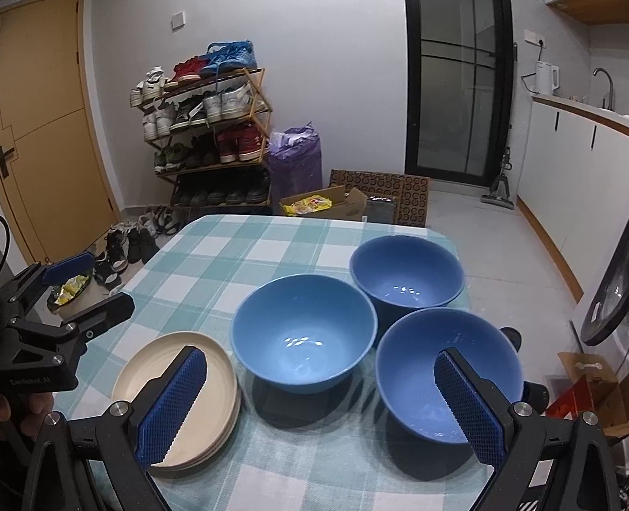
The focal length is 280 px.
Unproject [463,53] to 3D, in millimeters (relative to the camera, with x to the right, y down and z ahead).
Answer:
(965, -1361, 1284)

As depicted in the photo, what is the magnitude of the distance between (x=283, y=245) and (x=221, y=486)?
0.477 m

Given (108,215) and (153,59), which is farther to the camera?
(108,215)

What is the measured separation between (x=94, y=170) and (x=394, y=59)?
2.150m

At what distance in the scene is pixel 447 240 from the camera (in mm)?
579

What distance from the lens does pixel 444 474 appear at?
0.691ft

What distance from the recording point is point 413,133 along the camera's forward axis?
1.731 m

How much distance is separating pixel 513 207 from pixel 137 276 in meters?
2.201

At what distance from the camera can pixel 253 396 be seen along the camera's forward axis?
320mm

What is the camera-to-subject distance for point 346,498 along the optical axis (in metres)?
0.206

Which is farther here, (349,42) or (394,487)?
(349,42)

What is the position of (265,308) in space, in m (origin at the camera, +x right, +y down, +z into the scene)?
(-0.065, 0.070, 0.367)

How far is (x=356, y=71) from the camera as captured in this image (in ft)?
3.487

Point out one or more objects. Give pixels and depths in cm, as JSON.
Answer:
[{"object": "largest bowl", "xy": [303, 331], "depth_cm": 38.9}, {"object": "table", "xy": [226, 249], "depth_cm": 61.2}]

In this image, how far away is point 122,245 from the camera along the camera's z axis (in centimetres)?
147.4

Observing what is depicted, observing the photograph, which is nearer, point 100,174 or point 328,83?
point 328,83

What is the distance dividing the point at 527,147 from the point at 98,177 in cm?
319.6

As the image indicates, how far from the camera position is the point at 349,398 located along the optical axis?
31.1 cm
